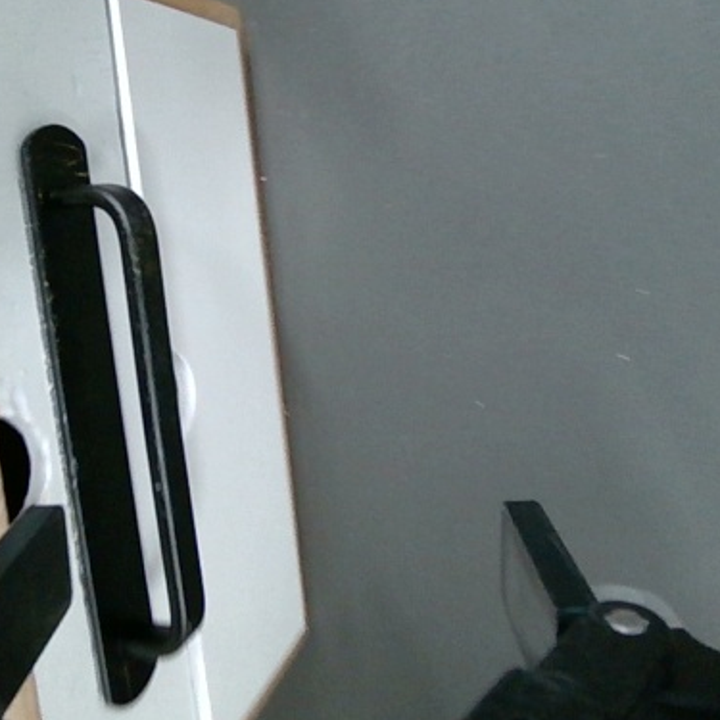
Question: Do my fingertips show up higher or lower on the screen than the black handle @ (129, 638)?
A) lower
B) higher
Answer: B

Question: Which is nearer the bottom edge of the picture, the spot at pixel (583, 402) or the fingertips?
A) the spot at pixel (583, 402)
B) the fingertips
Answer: B

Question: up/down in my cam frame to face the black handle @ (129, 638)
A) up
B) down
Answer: B

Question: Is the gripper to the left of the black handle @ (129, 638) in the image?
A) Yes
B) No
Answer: B

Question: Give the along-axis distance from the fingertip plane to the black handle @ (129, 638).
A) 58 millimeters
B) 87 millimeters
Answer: B

